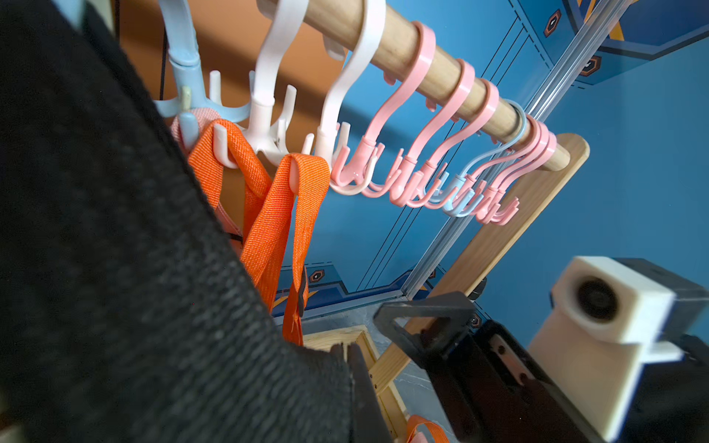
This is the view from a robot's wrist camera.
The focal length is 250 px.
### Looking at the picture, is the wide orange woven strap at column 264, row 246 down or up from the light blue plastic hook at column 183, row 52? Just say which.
Down

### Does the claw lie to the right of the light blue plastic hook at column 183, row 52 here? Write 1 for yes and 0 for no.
1

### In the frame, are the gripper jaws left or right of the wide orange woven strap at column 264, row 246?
Right

